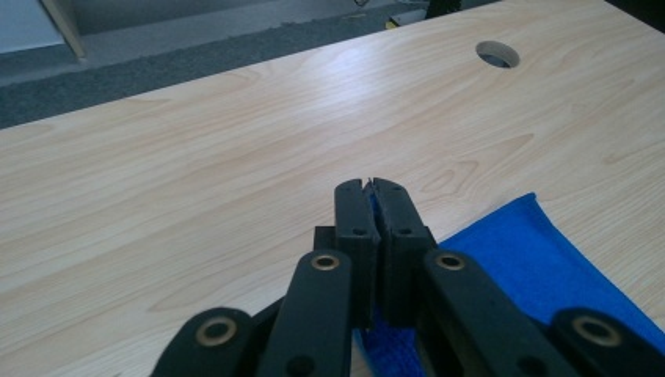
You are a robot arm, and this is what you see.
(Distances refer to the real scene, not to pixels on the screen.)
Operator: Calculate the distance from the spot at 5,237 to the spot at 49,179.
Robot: 0.044m.
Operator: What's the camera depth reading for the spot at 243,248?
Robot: 0.218m.
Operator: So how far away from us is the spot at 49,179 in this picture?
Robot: 0.232m.
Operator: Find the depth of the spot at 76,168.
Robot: 0.239m.
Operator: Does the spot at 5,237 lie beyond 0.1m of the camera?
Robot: Yes.
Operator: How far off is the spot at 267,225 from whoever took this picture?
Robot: 0.229m.
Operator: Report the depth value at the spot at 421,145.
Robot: 0.284m.
